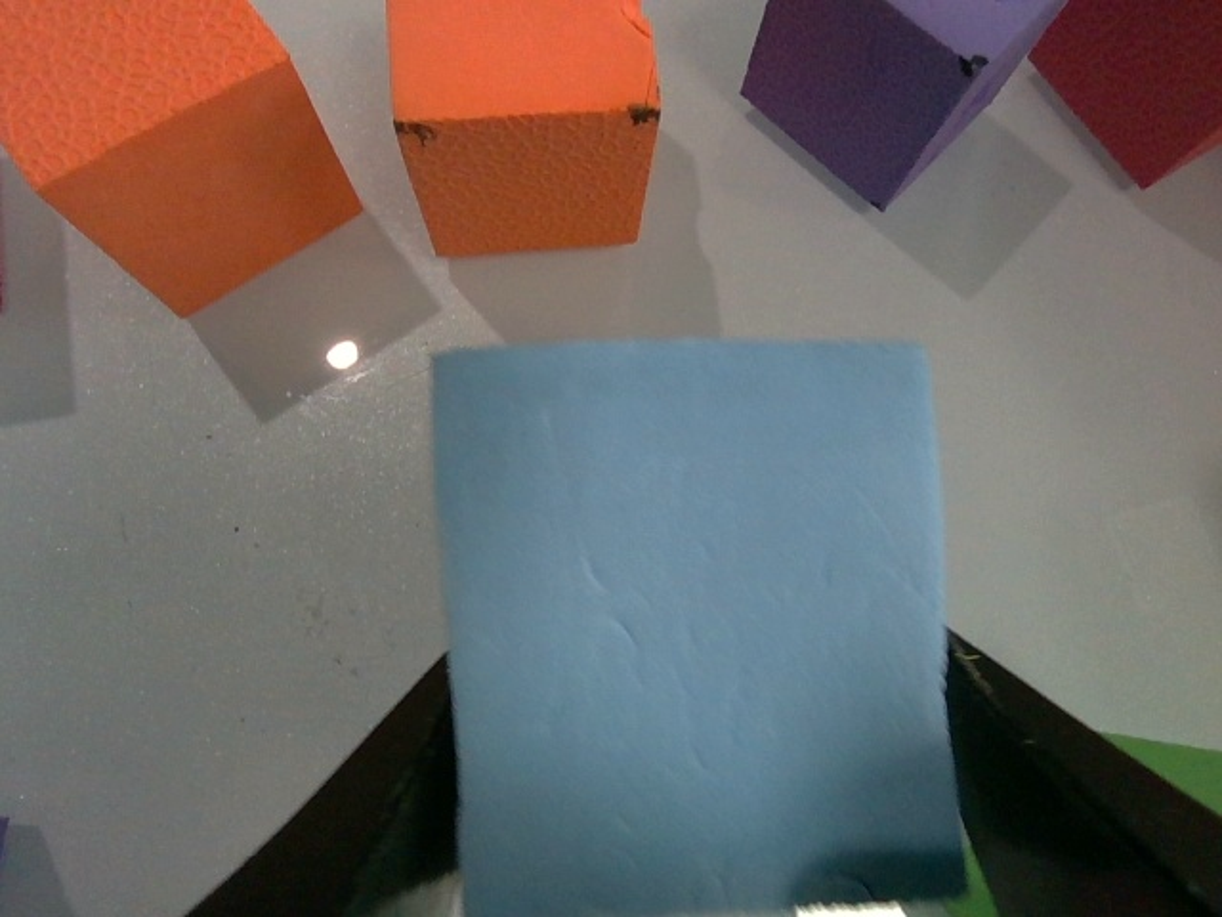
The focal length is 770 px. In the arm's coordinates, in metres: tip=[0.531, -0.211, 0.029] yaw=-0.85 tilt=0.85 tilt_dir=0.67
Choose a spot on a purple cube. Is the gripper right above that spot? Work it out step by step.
Purple cube: pixel (871, 81)
Spot straight below the gripper: (676, 630)
Error right in the image ≈ 0.062 m
Error up in the image ≈ 0.149 m
Image right, in the arm's axes = (cos(yaw), sin(yaw)) = (cos(-0.85), sin(-0.85)) = (0.660, -0.751)
Image up, in the arm's axes = (-sin(yaw), cos(yaw)) = (0.751, 0.660)
Move = error right * image right + error up * image up = 0.062 * (0.660, -0.751) + 0.149 * (0.751, 0.660) = (0.153, 0.052) m
New position = tip + move = (0.531, -0.211) + (0.153, 0.052) = (0.684, -0.159) m
Length of the move = sqrt(0.153^2 + 0.052^2) = 0.162 m
Lined up (within 0.02 m)? 0.162 >= 0.02, so no
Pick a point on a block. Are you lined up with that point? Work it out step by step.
Block: pixel (159, 119)
Spot straight below the gripper: (676, 630)
Error right in the image ≈ -0.102 m
Error up in the image ≈ 0.105 m
Image right, in the arm's axes = (cos(yaw), sin(yaw)) = (cos(-0.85), sin(-0.85)) = (0.660, -0.751)
Image up, in the arm's axes = (-sin(yaw), cos(yaw)) = (0.751, 0.660)
Move = error right * image right + error up * image up = -0.102 * (0.660, -0.751) + 0.105 * (0.751, 0.660) = (0.012, 0.146) m
New position = tip + move = (0.531, -0.211) + (0.012, 0.146) = (0.543, -0.065) m
Length of the move = sqrt(0.012^2 + 0.146^2) = 0.146 m
Lined up (within 0.02 m)? 0.146 >= 0.02, so no
